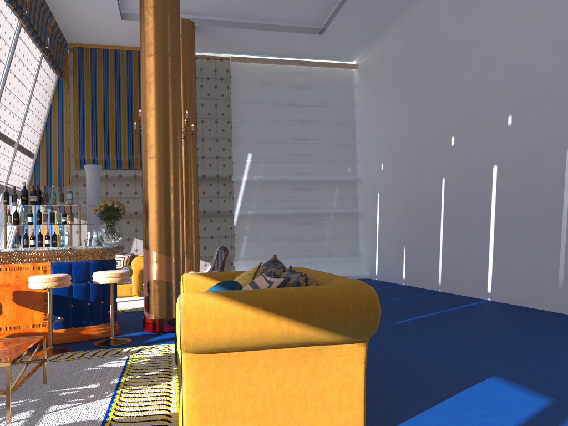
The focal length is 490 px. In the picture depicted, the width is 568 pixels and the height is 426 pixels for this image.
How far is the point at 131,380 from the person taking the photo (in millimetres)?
3838

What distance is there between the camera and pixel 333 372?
2.52 m

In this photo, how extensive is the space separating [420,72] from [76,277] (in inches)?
301

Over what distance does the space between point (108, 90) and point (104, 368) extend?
9.08 metres

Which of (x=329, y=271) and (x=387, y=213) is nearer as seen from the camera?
(x=387, y=213)

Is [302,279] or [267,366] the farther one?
[302,279]

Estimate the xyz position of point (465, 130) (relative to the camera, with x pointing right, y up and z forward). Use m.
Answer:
(2.95, 1.52, 8.52)

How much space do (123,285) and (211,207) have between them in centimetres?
333

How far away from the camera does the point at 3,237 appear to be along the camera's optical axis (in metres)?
6.39

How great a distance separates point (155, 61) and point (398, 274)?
7.27 m

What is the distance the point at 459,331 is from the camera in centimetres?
547

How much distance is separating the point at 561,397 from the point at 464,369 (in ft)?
2.70

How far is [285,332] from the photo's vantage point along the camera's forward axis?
233cm

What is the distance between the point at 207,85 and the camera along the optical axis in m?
12.5

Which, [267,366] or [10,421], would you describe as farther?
[10,421]

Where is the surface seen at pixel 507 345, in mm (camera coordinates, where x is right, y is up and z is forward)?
(2042, -1220, 4724)

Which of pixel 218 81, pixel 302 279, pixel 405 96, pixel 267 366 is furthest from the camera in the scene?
pixel 218 81

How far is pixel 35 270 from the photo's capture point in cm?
533

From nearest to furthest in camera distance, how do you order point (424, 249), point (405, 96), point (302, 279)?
point (302, 279) < point (424, 249) < point (405, 96)

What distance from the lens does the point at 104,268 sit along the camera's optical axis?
574 cm

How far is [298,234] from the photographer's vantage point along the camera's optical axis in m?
12.7

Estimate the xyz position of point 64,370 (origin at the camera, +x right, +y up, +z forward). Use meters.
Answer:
(-1.97, -1.31, 4.21)

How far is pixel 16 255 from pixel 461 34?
25.1 feet
